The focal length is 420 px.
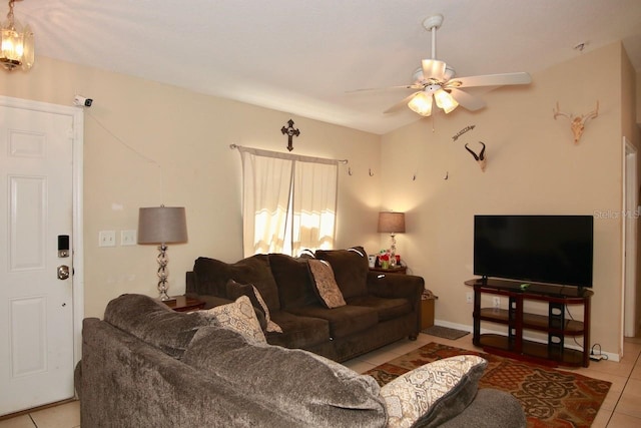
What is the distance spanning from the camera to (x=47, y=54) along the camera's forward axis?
296 centimetres

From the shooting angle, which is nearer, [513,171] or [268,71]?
[268,71]

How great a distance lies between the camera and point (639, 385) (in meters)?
3.47

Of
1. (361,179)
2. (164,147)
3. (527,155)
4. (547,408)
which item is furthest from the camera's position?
(361,179)

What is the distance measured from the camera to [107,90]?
3281mm

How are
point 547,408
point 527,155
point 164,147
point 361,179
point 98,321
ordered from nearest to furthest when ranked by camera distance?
point 98,321, point 547,408, point 164,147, point 527,155, point 361,179

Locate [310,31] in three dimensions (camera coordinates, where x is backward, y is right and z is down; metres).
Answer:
(-3.11, -0.07, -1.35)

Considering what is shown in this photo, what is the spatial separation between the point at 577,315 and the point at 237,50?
4.09 meters

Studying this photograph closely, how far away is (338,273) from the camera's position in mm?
4488

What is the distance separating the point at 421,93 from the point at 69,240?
279cm

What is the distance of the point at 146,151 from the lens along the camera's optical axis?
3506mm

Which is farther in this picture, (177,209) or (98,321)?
(177,209)

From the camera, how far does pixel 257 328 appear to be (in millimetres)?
2330

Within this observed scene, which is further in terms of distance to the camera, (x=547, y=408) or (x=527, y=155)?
(x=527, y=155)

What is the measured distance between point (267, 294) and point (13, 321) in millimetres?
1858

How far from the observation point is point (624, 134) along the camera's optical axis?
414 centimetres

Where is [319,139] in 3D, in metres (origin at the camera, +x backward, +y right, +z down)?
(-5.09, -0.01, -0.89)

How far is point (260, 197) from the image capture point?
4.35 metres

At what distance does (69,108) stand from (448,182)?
4038 mm

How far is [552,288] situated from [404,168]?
2.34 meters

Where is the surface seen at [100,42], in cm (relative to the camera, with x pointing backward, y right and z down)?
(-290, -151, -118)

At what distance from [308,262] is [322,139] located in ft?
5.50

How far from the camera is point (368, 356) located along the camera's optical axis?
162 inches
